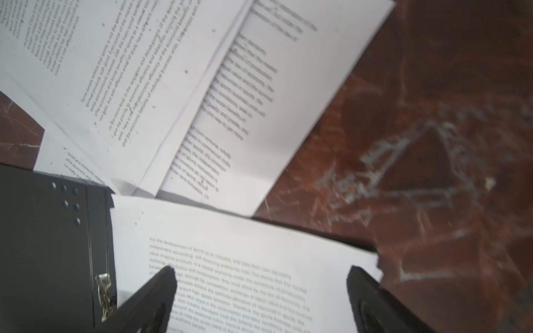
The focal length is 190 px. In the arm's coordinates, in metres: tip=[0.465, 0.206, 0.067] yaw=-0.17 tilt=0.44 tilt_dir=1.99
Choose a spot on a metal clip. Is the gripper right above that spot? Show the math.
Metal clip: at (103, 290)
Spot straight below the gripper: (275, 230)
Gap right in the image ≈ -0.180 m
Gap up in the image ≈ -0.080 m
Image right, in the arm's axes = (cos(yaw), sin(yaw)) = (cos(-0.17), sin(-0.17)) = (0.986, -0.169)
Image up, in the arm's axes = (-sin(yaw), cos(yaw)) = (0.169, 0.986)
Move = gap right × image right + gap up × image up = -0.180 × (0.986, -0.169) + (-0.080) × (0.169, 0.986) = (-0.191, -0.048) m
Target = tip + move = (0.465, 0.206) + (-0.191, -0.048) = (0.274, 0.158) m
Distance to move = √((-0.191)² + (-0.048)²) = 0.197 m
Lined up (within 0.02 m)? 0.197 ≥ 0.02, so no
